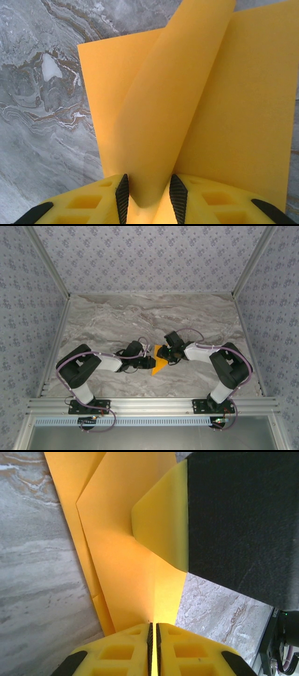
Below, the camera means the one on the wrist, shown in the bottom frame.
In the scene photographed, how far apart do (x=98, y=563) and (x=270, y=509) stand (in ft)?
0.228

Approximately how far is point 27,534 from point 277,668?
36.9cm

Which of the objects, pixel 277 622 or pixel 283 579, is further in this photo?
pixel 277 622

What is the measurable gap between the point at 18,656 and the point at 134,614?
51mm

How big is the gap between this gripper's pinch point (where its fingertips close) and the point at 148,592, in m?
0.022

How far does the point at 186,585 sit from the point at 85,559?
0.083m

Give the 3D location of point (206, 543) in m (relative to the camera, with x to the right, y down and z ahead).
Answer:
(0.017, -0.006, 0.056)

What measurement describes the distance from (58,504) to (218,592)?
0.156 meters

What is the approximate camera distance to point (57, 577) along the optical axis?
0.076 m

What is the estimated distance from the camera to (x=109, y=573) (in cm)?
8.9

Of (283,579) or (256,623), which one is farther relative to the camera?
(256,623)

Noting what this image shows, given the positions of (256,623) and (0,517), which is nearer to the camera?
(0,517)

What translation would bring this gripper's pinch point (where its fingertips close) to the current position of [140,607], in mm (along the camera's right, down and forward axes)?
(-8, -11, 8)

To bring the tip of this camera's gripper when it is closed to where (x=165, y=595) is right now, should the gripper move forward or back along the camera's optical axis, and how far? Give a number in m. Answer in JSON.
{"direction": "forward", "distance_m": 0.027}

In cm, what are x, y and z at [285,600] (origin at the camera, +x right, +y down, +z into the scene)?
(3.9, 1.1, 5.3)

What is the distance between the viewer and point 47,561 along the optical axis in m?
0.074

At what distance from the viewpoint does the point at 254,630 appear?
254mm

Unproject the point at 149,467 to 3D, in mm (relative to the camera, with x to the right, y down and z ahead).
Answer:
(-1, -57, 107)

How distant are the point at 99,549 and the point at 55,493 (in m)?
0.029

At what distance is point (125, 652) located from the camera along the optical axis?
0.232ft

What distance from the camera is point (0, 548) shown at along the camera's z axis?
0.063 m

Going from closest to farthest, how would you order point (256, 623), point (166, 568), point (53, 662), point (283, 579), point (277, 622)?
1. point (283, 579)
2. point (53, 662)
3. point (166, 568)
4. point (256, 623)
5. point (277, 622)

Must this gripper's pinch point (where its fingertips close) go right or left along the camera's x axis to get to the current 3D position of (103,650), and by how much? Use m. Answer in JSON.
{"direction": "left", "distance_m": 0.019}

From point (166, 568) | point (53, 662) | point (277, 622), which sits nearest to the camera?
point (53, 662)

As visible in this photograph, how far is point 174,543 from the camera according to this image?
60mm

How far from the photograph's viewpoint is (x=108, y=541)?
3.47 inches

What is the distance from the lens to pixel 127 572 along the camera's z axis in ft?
0.311
